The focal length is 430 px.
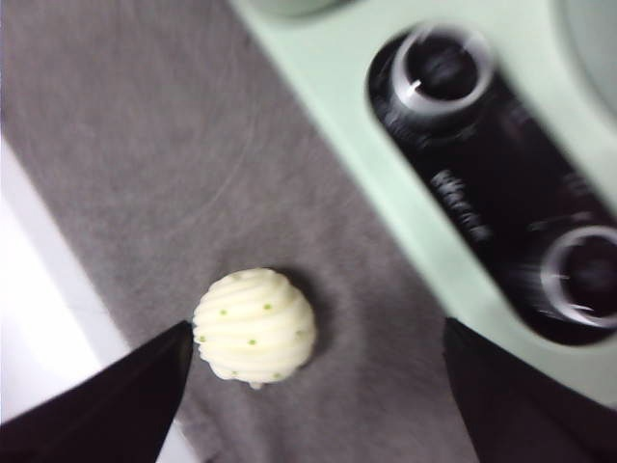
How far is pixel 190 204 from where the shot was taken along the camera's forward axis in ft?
0.757

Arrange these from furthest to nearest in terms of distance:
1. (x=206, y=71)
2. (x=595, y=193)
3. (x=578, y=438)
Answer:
(x=206, y=71), (x=595, y=193), (x=578, y=438)

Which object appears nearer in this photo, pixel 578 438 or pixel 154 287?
pixel 578 438

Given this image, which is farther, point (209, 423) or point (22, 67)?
point (22, 67)

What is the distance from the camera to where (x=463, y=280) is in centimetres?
16.2

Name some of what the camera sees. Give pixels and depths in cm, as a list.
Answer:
- swirl bun [254, 325]: 19.1 cm

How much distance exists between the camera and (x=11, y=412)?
0.751 ft

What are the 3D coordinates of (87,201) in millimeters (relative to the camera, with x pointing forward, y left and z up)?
(235, 123, 16)

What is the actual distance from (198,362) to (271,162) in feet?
0.361

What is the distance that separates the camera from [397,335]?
0.217 m

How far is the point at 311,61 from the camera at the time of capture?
0.173 metres

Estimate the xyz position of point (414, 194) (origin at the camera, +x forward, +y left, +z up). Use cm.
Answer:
(16.6, -3.7, 1.4)

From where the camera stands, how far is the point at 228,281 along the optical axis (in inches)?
8.05

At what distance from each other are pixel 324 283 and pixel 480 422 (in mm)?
129

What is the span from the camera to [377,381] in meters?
0.216

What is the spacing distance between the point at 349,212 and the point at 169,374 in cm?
13.7

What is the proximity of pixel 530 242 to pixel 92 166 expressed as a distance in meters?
0.217

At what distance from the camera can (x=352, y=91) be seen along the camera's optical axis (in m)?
0.170
